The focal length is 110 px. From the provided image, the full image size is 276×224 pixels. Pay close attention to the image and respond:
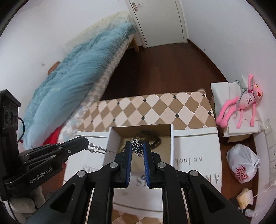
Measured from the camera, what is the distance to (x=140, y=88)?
115.8cm

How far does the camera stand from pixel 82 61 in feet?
1.866

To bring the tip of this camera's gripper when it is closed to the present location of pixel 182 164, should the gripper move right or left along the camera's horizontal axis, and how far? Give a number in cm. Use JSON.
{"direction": "right", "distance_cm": 12.5}

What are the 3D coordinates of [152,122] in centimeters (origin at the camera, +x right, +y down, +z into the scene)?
(5.4, 1.8, 35.6)

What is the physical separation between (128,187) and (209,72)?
1.383 m

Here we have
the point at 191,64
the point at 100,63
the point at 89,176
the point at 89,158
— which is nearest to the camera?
the point at 89,176

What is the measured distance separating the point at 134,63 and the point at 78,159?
1.576m

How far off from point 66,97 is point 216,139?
2.130 feet

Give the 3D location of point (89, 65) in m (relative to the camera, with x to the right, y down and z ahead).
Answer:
(-0.296, -0.326, 0.565)

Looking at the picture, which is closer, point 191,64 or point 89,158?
point 89,158

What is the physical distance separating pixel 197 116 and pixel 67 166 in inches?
21.86

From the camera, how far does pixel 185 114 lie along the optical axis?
33.3 cm

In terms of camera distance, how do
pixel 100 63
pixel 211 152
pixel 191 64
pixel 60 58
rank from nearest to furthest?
pixel 211 152
pixel 100 63
pixel 191 64
pixel 60 58

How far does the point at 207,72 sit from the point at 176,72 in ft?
1.319

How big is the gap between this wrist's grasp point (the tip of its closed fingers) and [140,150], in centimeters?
0.6

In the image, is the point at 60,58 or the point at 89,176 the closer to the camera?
the point at 89,176

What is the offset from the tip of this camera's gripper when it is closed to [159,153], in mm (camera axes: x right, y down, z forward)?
(65, 67, 162)

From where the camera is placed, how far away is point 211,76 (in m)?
0.945

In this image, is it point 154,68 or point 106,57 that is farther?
point 154,68

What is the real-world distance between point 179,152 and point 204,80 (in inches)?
41.19

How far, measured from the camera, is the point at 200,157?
243mm

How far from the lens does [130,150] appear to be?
10.7 centimetres

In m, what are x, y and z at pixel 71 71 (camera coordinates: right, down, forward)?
(-0.397, -0.280, 0.516)

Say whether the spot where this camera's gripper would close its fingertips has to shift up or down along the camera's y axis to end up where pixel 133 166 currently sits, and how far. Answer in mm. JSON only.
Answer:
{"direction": "down", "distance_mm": 110}

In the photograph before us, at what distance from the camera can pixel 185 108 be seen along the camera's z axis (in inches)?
13.62

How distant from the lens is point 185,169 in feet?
0.793

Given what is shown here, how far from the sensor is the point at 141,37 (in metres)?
1.657
